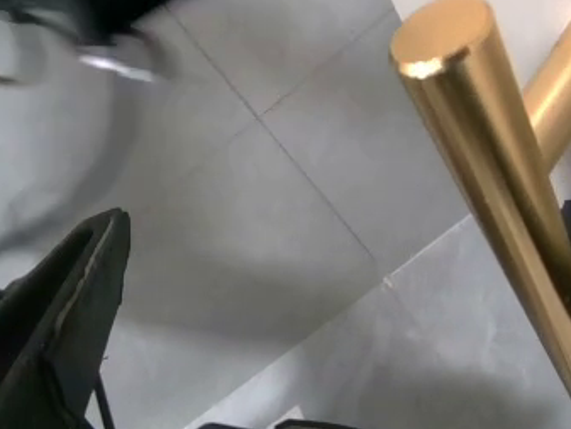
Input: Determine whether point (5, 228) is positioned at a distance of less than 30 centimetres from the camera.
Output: nope
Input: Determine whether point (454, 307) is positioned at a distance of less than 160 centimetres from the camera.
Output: yep
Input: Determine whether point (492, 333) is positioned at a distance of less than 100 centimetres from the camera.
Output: yep
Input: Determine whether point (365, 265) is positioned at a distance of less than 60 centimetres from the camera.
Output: nope
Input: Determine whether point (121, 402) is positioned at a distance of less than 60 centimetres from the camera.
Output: nope
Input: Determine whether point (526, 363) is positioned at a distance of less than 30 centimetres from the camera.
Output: nope
